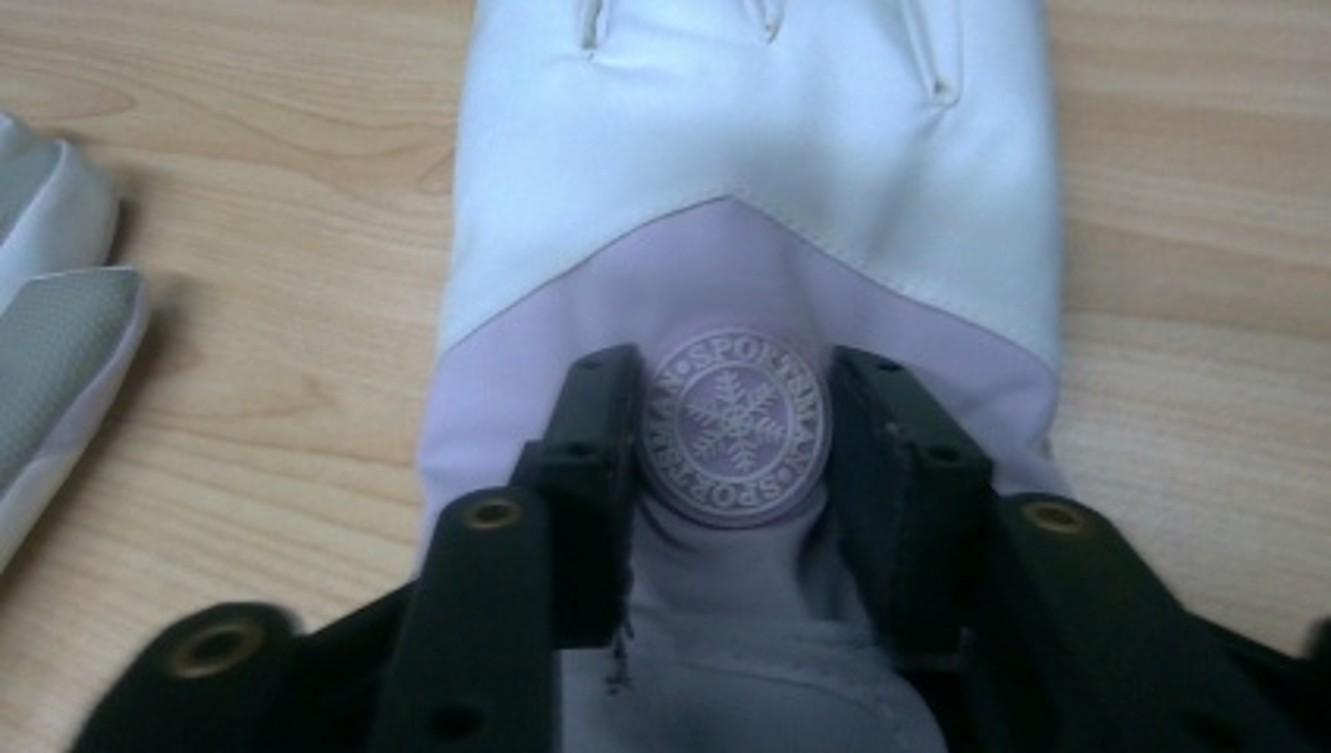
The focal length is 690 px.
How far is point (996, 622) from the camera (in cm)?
6.4
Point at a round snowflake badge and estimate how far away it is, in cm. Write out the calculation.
Pixel: (732, 421)
Opposite edges: (734, 331), (734, 525)
Size in the image = 525 - 331 = 194 px
True size ~ 2.6 cm
Distance = focal length * true size / size in the image = 690 * 2.6 / 194 = 9.2 cm
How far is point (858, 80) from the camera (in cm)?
9.8
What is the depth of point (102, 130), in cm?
18.7
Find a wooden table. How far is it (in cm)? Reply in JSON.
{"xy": [237, 127], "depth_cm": 17.9}
